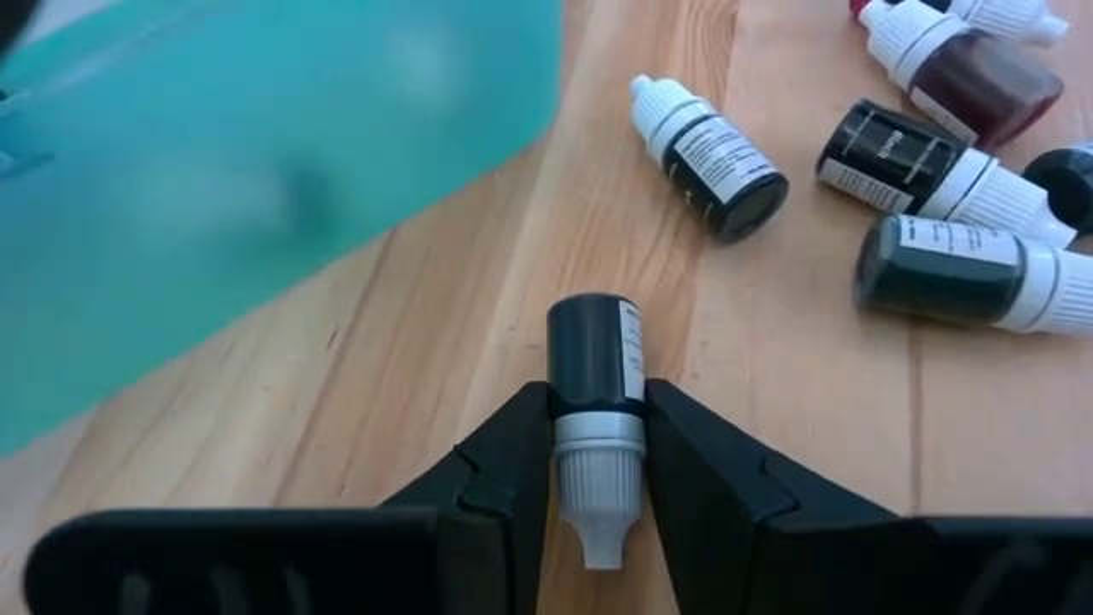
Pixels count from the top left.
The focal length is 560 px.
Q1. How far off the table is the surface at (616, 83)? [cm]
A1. 0.0 cm

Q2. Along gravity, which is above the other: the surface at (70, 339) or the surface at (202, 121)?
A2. The surface at (202, 121)

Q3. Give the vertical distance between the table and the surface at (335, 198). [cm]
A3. 2.0 cm

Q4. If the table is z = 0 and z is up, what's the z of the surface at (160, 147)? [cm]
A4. 5.1 cm

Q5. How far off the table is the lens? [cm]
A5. 11.1 cm

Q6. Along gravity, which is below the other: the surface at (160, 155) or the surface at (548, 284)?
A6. The surface at (548, 284)

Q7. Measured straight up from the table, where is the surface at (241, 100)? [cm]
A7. 5.2 cm

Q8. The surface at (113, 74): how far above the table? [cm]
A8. 6.5 cm

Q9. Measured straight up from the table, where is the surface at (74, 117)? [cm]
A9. 6.2 cm

